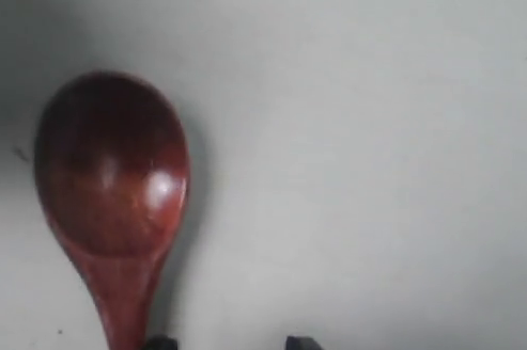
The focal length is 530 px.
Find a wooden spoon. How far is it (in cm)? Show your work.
Pixel: (111, 155)
Edges: (56, 240), (186, 196)
Apparent size = √((186 - 56)² + (240 - 196)²) = 137 px
True size ≈ 3.5 cm
Distance = focal length · true size / apparent size = 530 · 3.5 / 137 = 13.5 cm
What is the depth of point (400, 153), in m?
0.18
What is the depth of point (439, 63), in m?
0.18
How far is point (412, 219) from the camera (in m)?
0.18
